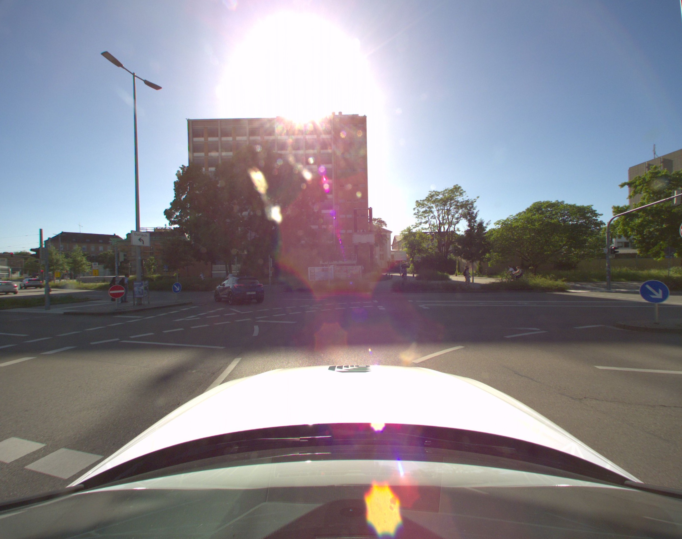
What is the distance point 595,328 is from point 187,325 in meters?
11.6

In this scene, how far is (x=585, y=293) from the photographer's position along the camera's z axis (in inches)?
660

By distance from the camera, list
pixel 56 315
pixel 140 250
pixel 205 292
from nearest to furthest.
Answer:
pixel 56 315, pixel 205 292, pixel 140 250

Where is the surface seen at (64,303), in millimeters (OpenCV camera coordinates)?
(-17677, 2207, 16043)

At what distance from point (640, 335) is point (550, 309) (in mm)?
4392

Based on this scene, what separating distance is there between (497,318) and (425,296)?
8754 mm

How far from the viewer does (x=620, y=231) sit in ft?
98.6

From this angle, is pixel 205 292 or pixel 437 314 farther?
pixel 205 292

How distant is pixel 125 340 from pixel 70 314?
333 inches

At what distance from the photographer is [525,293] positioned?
58.0 ft

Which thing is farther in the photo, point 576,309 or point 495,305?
point 495,305

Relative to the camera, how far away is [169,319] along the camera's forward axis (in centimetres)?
952

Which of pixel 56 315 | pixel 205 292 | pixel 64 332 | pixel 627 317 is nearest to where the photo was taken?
pixel 64 332

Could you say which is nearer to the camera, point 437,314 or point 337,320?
point 337,320

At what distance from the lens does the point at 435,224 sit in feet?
174

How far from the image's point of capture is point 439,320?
318 inches

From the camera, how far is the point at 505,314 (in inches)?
359

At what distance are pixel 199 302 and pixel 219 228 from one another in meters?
17.5

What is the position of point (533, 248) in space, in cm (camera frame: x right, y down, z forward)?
(1781, -178, 2417)

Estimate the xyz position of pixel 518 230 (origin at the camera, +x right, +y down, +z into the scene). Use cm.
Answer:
(1695, -357, 2497)

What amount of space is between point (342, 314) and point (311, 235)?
31.8 metres

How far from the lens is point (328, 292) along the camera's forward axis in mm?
21359

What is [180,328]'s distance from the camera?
7.62 metres
